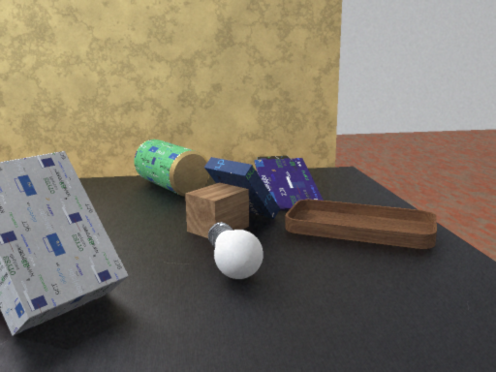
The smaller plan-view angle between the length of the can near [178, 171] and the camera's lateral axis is 53°.
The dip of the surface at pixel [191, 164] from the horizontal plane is 90°.
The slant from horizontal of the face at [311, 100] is 90°.
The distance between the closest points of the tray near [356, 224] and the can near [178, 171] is 14.9 centimetres.
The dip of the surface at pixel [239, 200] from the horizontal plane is 90°.
